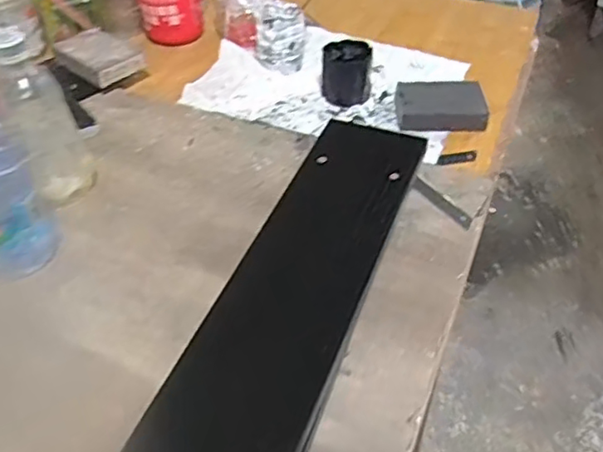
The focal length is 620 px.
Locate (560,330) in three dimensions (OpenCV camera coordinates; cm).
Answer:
(63.1, 25.4, 150.3)

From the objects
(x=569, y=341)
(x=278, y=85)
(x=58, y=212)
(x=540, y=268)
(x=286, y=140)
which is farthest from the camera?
(x=540, y=268)

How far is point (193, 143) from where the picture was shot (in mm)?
690

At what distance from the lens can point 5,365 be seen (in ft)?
1.571

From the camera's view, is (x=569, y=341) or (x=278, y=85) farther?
(x=569, y=341)

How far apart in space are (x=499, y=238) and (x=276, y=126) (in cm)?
120.2

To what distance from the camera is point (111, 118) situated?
0.708 m

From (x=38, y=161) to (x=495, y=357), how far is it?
1.185 m

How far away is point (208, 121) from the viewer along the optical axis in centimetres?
71.6

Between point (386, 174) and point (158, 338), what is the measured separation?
0.790 feet

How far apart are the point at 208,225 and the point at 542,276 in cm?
129.9

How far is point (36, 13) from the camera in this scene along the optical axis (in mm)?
826

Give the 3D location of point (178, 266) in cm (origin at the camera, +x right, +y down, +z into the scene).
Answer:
(-11.2, 3.7, 56.1)

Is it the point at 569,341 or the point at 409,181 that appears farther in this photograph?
the point at 569,341

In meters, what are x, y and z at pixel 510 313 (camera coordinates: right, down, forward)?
(0.516, 0.217, 1.524)

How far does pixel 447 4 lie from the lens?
961 millimetres

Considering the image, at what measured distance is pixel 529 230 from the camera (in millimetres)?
1752

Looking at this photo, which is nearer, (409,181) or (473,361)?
(409,181)

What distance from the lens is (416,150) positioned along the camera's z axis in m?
0.568

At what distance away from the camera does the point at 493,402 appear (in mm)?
1378

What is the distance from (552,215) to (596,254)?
0.592 ft

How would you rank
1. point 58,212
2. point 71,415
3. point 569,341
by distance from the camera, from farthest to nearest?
point 569,341, point 58,212, point 71,415

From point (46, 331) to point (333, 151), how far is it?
290mm
